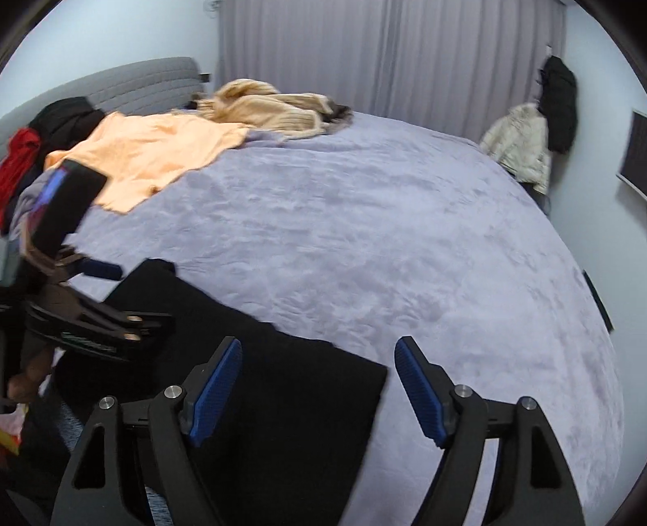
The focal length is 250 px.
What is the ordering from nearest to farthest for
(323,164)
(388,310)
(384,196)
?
1. (388,310)
2. (384,196)
3. (323,164)

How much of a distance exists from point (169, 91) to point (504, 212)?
1.84m

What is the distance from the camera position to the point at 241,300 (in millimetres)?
270

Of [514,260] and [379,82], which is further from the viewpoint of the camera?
[379,82]

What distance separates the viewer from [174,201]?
439 millimetres

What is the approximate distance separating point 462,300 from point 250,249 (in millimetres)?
289

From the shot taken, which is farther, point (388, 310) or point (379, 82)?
point (379, 82)

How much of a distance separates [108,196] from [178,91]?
1297mm

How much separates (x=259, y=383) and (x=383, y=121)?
133.3 cm

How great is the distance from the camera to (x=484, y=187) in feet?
2.04

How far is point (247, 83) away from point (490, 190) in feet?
3.10

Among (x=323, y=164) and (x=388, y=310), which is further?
(x=323, y=164)

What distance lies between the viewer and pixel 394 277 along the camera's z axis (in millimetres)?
311

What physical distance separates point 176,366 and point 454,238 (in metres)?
0.42

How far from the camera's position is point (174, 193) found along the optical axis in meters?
0.46

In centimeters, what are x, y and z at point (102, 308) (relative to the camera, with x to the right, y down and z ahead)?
(-14.8, 2.8, 11.9)

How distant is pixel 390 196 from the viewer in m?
0.48

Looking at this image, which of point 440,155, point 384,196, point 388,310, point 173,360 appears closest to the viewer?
point 173,360

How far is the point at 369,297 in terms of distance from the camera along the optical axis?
0.28 metres

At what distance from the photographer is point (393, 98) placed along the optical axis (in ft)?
4.82

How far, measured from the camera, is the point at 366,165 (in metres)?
0.58

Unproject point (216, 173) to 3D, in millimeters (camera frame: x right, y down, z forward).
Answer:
(-246, -210, 526)

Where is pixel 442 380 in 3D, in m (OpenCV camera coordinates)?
(0.042, 0.040, 0.074)
